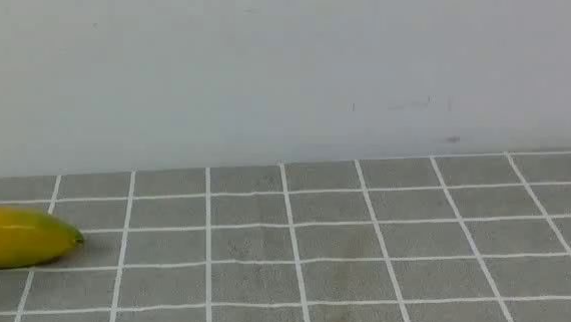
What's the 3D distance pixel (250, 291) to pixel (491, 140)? 22.4 centimeters
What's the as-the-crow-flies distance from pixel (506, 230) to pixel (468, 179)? 6.3 centimeters
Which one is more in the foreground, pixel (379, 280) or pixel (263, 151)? Pixel (379, 280)
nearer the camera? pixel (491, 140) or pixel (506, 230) Pixel (506, 230)
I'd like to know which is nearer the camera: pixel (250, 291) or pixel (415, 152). Pixel (250, 291)
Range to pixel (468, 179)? 57.2 centimeters
